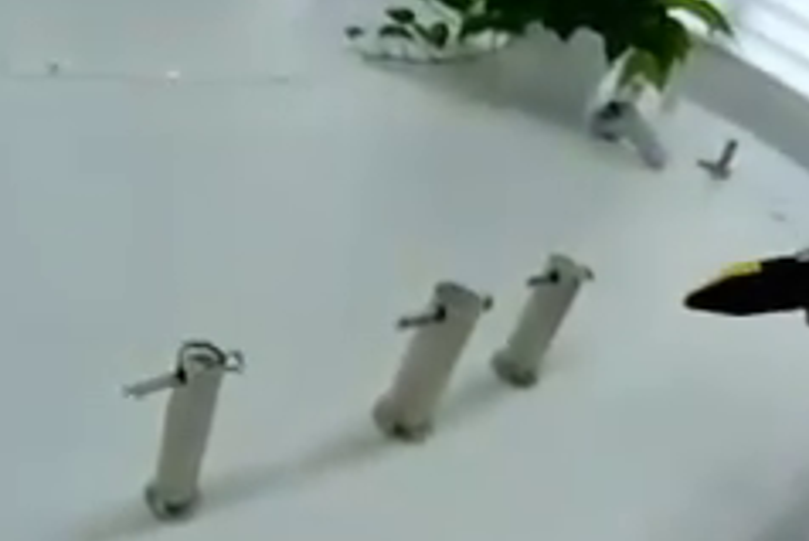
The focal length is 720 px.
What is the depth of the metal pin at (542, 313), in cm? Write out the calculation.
Physical size ≈ 6.9 cm
Edges: (506, 382), (572, 258)
Size in the image = sqrt((572 - 506)^2 + (382 - 258)^2) = 140 px
Distance from the camera = focal length * physical size / size in the image = 720 * 6.9 / 140 = 35.5 cm
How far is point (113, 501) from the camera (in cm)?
22.1
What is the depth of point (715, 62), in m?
2.19
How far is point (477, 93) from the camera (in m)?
0.88
